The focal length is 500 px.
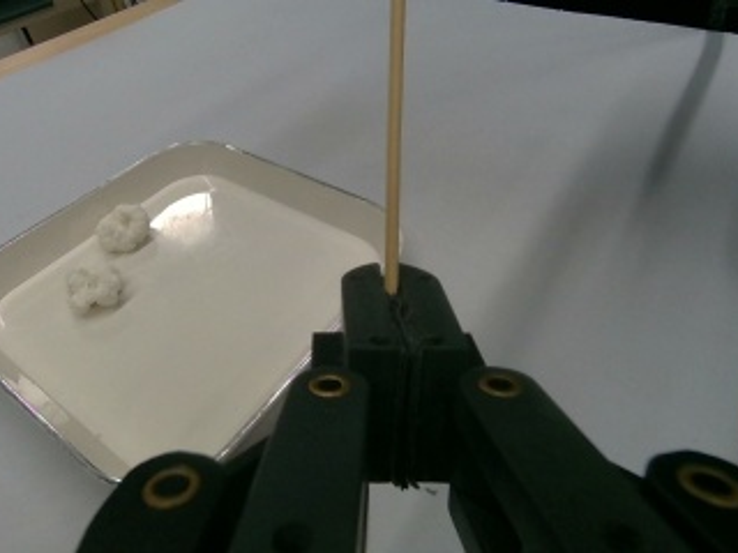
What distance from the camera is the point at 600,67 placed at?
35.9 centimetres

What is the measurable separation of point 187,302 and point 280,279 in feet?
0.134

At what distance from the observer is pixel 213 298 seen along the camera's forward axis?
21.1cm

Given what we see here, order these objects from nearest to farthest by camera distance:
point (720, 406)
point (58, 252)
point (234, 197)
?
point (720, 406) → point (58, 252) → point (234, 197)

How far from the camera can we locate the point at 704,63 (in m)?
0.358

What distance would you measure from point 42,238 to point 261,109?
6.44 inches

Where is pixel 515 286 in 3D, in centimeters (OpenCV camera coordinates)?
(6.2, 0.4, 21.9)

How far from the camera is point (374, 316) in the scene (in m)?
0.088

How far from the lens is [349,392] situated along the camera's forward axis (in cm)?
7.0

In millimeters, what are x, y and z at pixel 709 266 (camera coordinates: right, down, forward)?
(147, -4, 227)

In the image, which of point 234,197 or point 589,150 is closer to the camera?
point 234,197

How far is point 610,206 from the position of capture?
0.255m

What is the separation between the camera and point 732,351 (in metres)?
0.196

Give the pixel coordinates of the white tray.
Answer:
[17, 381]

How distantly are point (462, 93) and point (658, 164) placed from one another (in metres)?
0.128

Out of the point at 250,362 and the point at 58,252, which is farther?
the point at 58,252

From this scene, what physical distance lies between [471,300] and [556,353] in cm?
3.9

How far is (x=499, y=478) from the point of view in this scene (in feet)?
0.197
